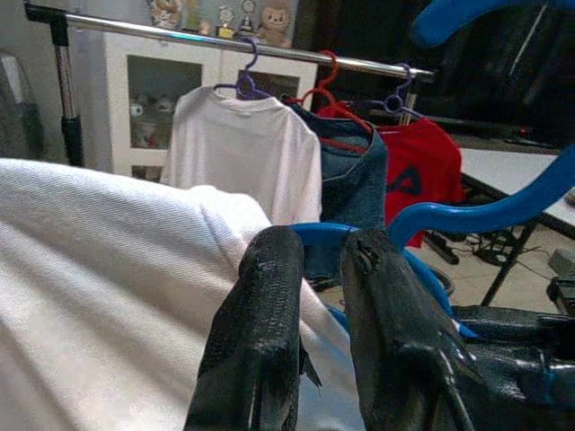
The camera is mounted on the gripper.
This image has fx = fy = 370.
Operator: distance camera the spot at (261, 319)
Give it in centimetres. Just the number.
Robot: 6.2
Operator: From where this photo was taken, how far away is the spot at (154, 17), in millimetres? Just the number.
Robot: 1325
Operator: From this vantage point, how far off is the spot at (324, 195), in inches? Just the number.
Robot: 30.3
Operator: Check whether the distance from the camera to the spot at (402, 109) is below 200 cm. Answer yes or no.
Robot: yes
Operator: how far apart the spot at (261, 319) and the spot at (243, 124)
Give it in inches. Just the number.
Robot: 27.4
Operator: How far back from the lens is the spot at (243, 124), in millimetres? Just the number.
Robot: 723
